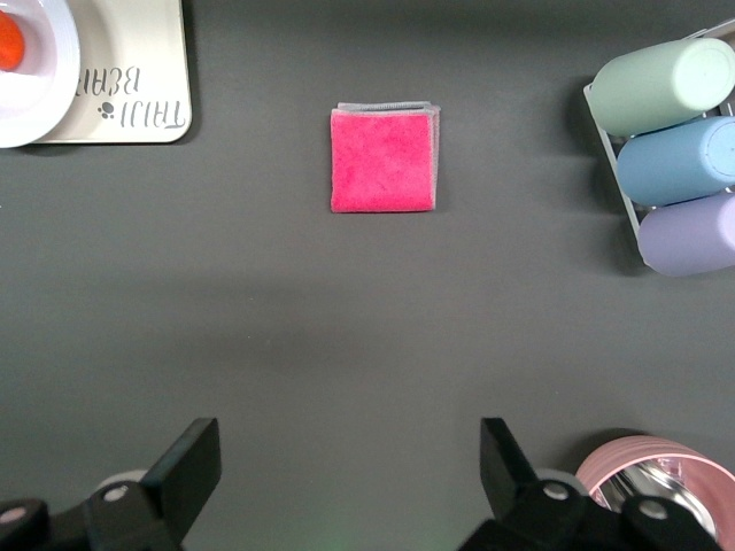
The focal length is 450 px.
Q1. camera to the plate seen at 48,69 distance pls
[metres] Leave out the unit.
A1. 0.518

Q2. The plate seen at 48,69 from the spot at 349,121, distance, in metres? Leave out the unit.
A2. 0.363

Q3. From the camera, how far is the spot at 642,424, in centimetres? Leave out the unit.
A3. 57.2

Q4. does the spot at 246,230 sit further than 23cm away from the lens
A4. yes

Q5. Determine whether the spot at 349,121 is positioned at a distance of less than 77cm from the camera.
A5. yes

